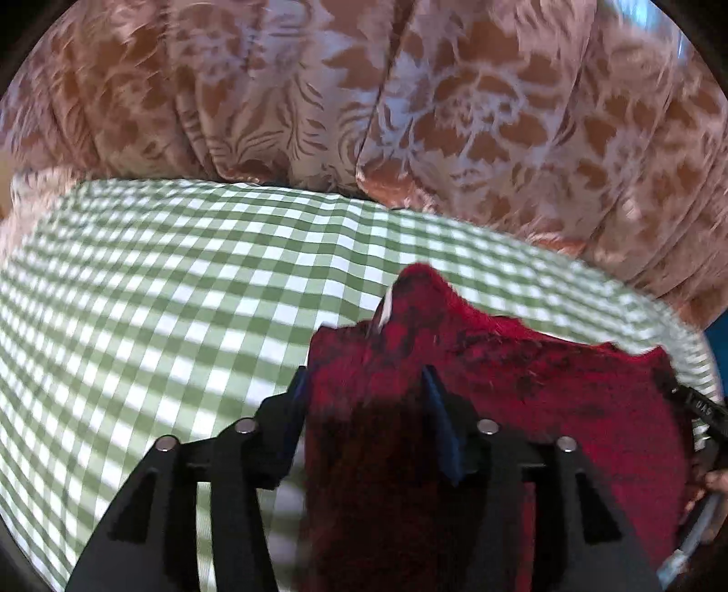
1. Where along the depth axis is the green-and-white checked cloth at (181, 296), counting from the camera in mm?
179
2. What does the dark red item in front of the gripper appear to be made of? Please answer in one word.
Fabric
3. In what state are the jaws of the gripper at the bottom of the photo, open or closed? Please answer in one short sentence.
The gripper's jaws are open.
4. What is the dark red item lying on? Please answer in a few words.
A green-and-white checked cloth
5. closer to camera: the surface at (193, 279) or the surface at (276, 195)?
surface at (193, 279)
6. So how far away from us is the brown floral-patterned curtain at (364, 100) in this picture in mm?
218
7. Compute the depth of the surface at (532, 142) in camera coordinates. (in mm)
232
